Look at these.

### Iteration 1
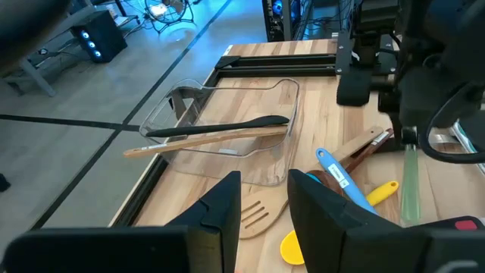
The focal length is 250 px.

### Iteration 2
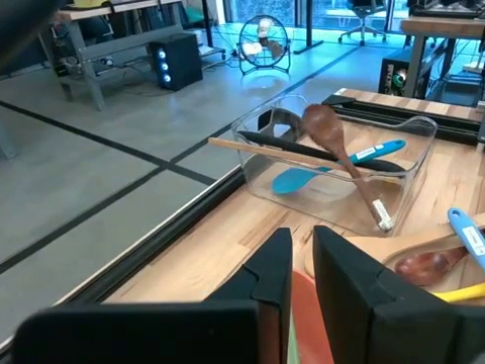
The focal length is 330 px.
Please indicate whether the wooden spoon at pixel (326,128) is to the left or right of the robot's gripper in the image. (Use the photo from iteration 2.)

right

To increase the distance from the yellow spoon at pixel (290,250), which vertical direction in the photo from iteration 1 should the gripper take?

up

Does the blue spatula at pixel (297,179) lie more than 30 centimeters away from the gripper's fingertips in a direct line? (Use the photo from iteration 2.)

yes

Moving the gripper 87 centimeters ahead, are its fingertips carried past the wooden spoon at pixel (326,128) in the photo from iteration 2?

yes

